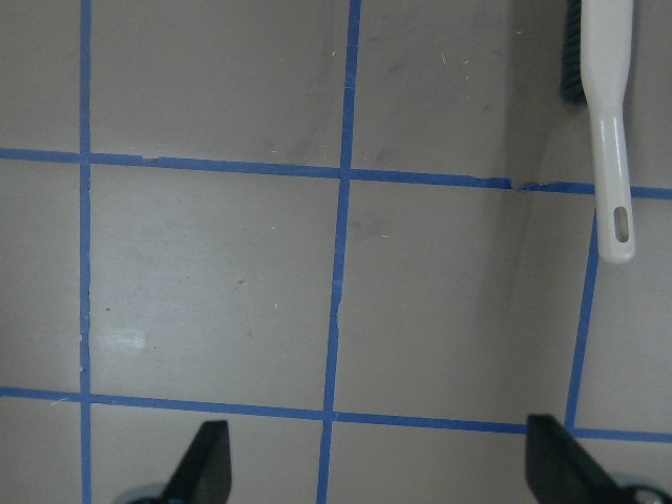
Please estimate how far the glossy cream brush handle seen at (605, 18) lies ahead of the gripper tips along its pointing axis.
239 mm
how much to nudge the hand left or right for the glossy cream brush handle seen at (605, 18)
192 mm to the right
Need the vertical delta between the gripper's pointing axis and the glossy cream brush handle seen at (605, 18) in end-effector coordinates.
216 mm up
